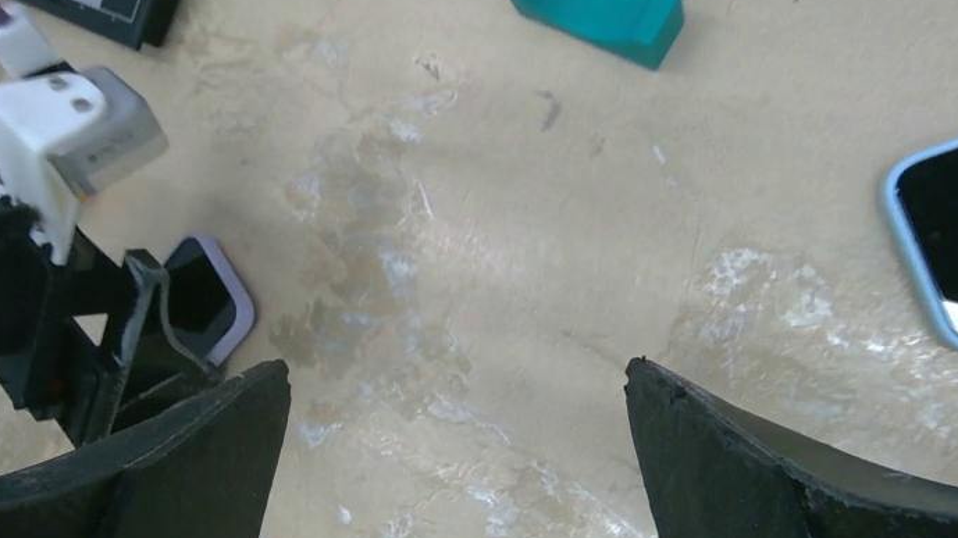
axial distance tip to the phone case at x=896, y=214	89 mm
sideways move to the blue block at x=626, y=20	73 mm to the right
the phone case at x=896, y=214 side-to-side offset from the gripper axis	161 mm to the right
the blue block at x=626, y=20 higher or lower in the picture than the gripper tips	higher
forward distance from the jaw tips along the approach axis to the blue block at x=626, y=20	178 mm
